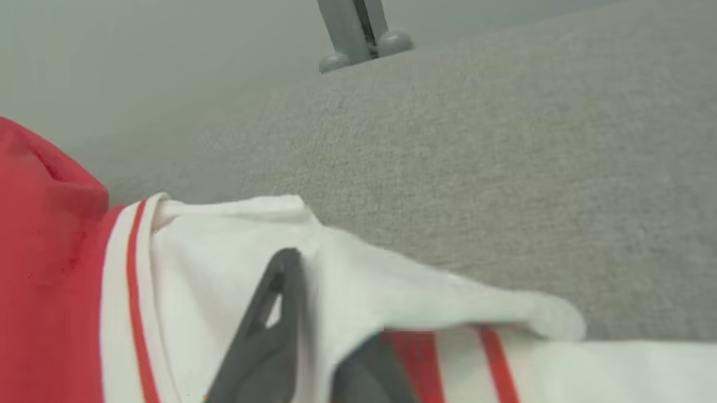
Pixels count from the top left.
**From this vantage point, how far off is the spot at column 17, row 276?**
5.6 inches

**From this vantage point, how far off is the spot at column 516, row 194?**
6.6 inches

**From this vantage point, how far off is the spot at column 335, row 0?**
22.2 inches

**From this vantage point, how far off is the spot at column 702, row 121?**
6.6 inches

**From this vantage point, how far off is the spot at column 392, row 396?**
2.6 inches

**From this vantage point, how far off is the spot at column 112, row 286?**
5.7 inches

